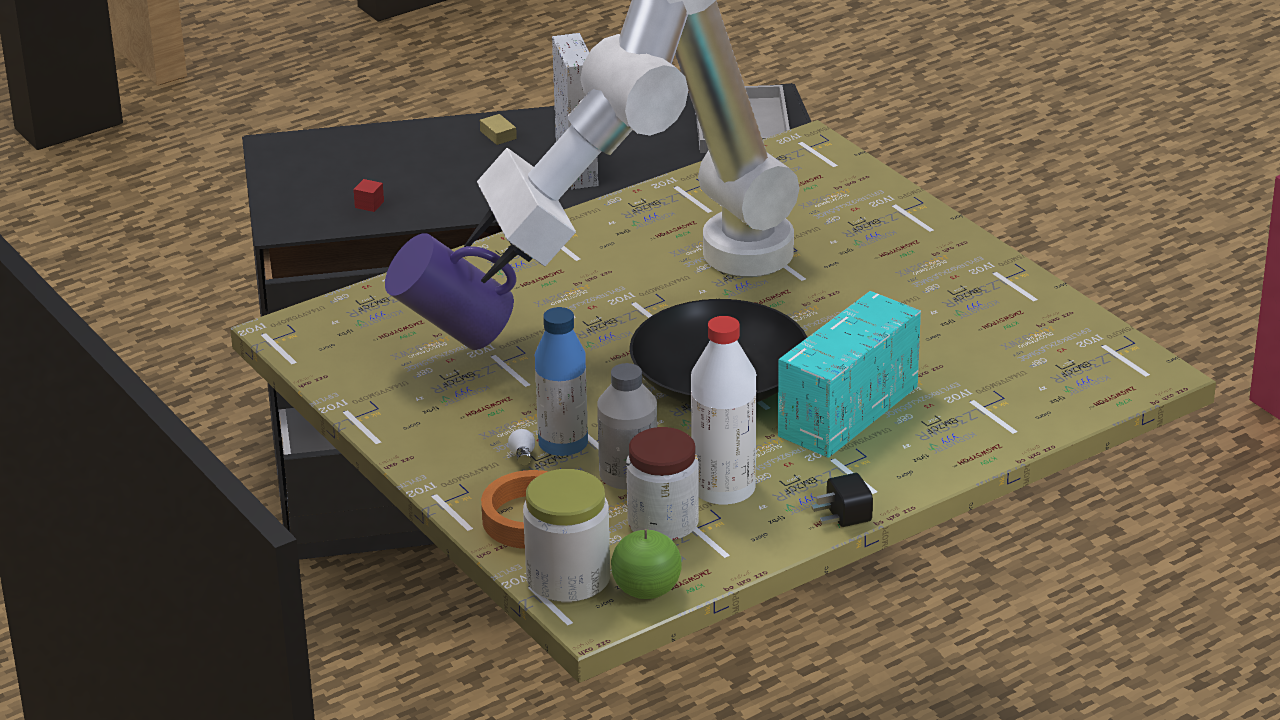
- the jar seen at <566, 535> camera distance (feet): 9
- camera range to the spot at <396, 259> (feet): 10
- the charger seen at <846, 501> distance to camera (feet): 9
